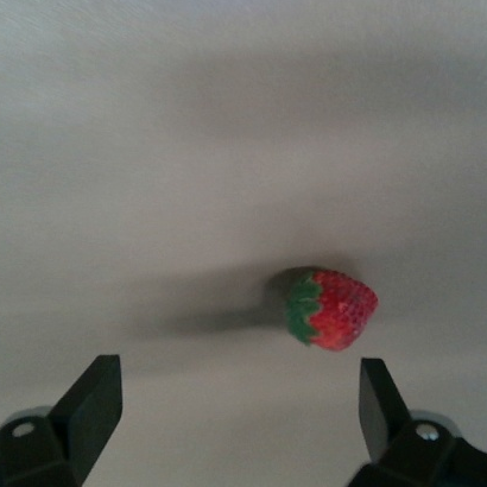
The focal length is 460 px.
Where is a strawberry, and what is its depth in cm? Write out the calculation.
Location: (331, 305)
Edge pixels: (292, 288), (362, 330)
Size in the image = √((362 − 292)² + (330 − 288)²) = 82 px
Physical size ≈ 3.1 cm
Distance = focal length × physical size ÷ size in the image = 460 × 3.1 ÷ 82 = 17.4 cm
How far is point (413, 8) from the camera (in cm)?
16.5
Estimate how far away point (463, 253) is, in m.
0.200
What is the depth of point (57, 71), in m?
0.165
